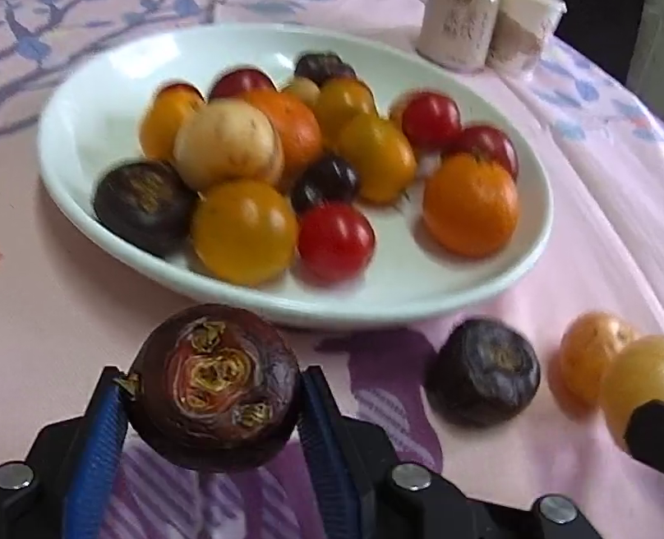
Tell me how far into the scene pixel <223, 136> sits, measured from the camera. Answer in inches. 6.6 inches, roughly.
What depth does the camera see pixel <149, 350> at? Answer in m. About 0.109 meters from the camera.
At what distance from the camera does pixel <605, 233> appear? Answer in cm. It's about 28.0 centimeters away.
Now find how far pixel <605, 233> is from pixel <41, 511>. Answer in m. approx 0.311 meters
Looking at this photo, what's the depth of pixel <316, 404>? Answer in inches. I'd say 4.1 inches.
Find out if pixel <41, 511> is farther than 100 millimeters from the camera No
